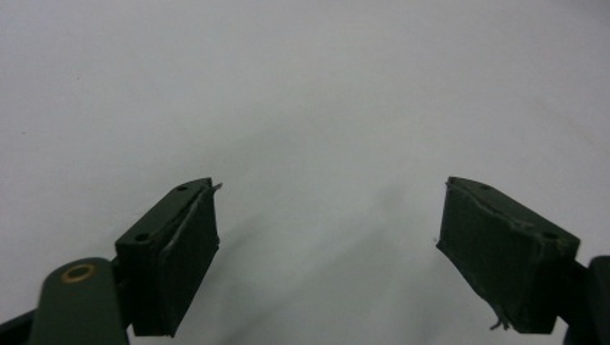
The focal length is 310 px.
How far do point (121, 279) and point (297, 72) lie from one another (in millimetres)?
138

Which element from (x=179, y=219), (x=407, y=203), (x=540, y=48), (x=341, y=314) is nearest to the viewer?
(x=179, y=219)

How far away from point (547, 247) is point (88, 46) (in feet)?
0.690

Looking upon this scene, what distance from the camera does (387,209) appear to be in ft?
0.433

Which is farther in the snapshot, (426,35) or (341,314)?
(426,35)

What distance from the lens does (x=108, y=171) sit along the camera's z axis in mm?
126

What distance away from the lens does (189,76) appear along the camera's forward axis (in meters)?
0.161

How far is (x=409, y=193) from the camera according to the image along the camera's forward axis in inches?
5.41

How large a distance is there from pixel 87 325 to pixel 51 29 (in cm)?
18.9

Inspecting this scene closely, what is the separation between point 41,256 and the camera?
0.347 feet

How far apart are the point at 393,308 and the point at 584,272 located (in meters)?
0.061

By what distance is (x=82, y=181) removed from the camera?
0.122m

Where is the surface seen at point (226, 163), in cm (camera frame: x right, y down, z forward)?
(-3.3, -0.4, 13.5)

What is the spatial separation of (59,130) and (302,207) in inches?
4.37

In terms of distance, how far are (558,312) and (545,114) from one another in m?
0.154

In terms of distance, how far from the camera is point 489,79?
18.9 centimetres

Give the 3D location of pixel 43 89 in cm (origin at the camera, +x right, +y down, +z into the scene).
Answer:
(-12.2, -3.9, 14.5)

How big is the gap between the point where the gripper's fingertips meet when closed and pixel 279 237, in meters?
0.028

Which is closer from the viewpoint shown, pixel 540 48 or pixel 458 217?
pixel 458 217

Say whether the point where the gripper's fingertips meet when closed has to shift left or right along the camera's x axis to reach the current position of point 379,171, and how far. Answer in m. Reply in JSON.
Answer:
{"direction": "right", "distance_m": 0.024}

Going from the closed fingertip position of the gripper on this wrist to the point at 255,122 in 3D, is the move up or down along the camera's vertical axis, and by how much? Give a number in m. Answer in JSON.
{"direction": "up", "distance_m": 0.030}

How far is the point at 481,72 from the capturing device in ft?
0.629

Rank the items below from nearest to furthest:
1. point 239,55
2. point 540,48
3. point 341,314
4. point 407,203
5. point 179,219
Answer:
point 179,219, point 341,314, point 407,203, point 239,55, point 540,48

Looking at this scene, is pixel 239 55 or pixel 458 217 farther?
pixel 239 55

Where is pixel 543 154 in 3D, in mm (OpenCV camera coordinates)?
(124, -9, 159)

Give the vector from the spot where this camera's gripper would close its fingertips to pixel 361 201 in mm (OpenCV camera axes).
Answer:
(14, 6, 20)

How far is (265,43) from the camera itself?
183 mm
